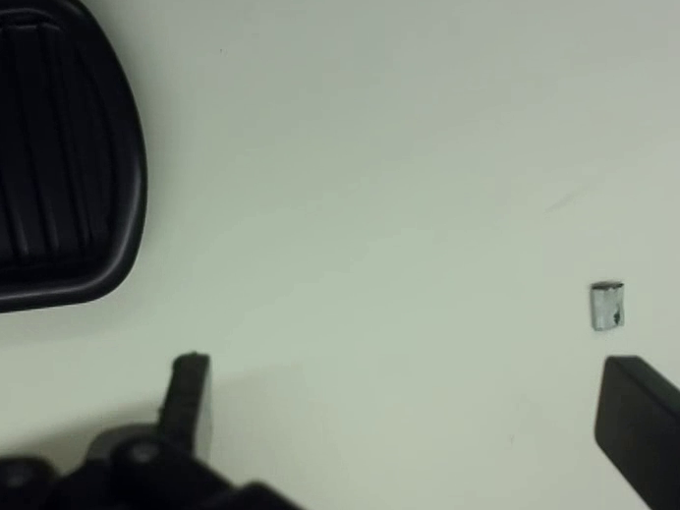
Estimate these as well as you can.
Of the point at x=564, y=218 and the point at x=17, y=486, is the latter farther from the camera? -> No
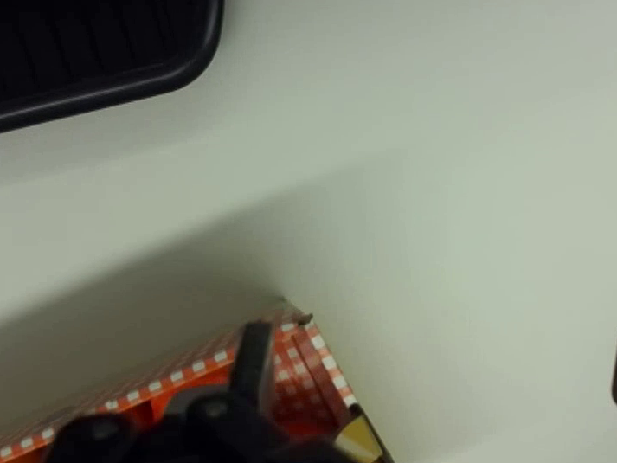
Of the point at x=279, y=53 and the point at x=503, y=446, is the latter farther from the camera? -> Yes
